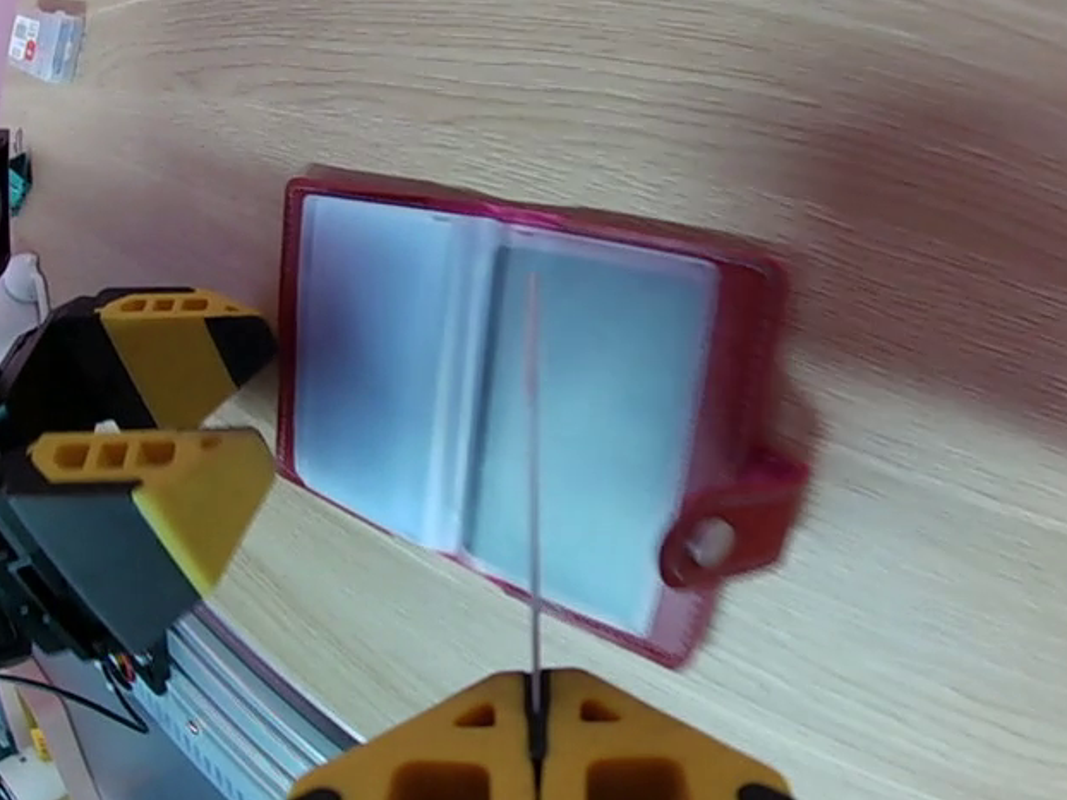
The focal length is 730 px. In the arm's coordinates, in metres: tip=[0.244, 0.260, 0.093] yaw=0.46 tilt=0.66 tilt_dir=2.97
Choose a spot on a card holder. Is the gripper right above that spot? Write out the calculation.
Card holder: at (409, 277)
Where the gripper would land: (685, 569)
Error right in the image: about -0.088 m
Error up in the image: about 0.056 m
Image right, in the arm's axes = (cos(yaw), sin(yaw)) = (cos(0.46), sin(0.46)) = (0.896, 0.444)
Image up, in the arm's axes = (-sin(yaw), cos(yaw)) = (-0.444, 0.896)
Move = error right * image right + error up * image up = -0.088 * (0.896, 0.444) + 0.056 * (-0.444, 0.896) = (-0.104, 0.011) m
Goal = tip + move = (0.244, 0.260) + (-0.104, 0.011) = (0.140, 0.271) m
Length of the move = sqrt((-0.104)^2 + 0.011^2) = 0.105 m
Lined up (within 0.02 m)? 0.105 >= 0.02, so no
